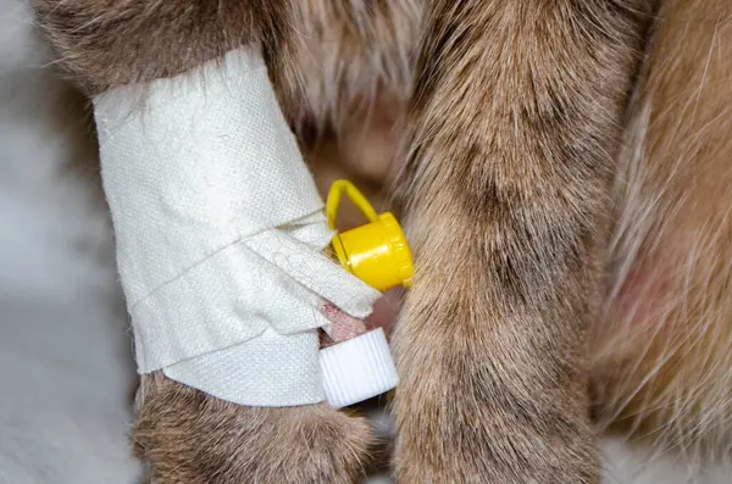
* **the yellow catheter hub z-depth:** 14.0 cm.
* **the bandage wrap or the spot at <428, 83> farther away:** The spot at <428, 83>.
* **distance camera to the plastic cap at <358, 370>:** 13.8 cm.
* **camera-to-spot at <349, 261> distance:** 13.9 cm.
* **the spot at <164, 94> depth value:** 13.5 cm.
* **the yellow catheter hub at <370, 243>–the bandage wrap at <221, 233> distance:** 1.7 cm.
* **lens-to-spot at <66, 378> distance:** 16.7 cm.
